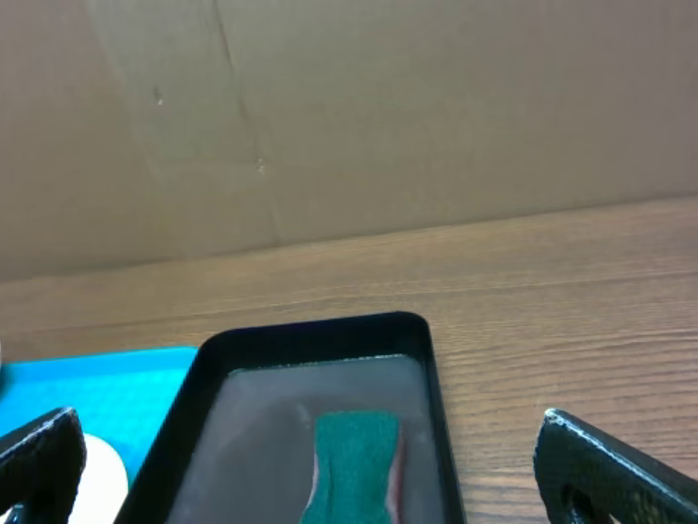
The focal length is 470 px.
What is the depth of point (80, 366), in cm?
45.9
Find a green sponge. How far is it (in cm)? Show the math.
Position in the image: (358, 435)
Opposite edges: (316, 467), (400, 467)
Size in pixels = 400 − 316 = 84 px
Real size ≈ 4.9 cm
Distance from the camera = focal length × real size / size in pixels = 470 × 4.9 / 84 = 27.4 cm
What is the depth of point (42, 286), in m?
0.704
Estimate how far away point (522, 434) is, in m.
0.302
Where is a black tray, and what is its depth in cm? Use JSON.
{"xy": [277, 373], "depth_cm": 40.3}
